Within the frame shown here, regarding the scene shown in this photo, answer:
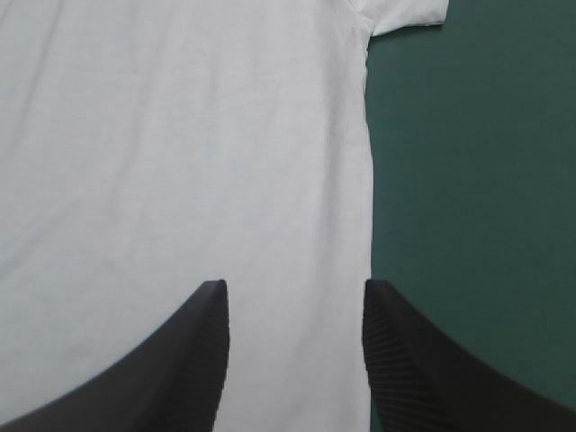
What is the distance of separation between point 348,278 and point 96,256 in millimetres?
159

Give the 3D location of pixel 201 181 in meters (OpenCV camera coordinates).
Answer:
(-0.058, -0.009, 0.303)

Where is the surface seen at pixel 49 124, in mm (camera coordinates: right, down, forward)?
(-176, -52, 333)

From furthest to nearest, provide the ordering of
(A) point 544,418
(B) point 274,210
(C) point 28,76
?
(C) point 28,76
(B) point 274,210
(A) point 544,418

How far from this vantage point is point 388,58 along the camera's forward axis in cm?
34.0

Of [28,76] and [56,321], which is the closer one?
[56,321]

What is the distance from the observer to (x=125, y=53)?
0.357 metres

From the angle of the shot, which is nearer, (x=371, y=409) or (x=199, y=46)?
(x=371, y=409)

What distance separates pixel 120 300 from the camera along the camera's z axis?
27.0cm

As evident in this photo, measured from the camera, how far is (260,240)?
0.282 meters

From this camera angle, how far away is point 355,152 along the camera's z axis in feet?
1.001

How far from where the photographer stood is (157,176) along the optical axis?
307 millimetres

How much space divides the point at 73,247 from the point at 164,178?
0.236 ft

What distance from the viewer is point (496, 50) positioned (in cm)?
33.5

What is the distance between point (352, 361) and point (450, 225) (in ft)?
0.336

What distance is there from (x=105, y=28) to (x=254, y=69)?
0.133m

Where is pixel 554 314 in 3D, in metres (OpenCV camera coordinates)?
(0.149, 0.066, 0.249)

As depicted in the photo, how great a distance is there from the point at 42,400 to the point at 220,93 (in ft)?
0.742

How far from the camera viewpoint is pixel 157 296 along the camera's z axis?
0.881 ft

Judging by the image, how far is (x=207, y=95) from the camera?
335 millimetres

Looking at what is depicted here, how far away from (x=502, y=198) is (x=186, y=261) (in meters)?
0.202

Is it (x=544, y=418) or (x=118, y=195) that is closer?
(x=544, y=418)

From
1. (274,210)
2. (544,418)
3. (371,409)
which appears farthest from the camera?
(274,210)
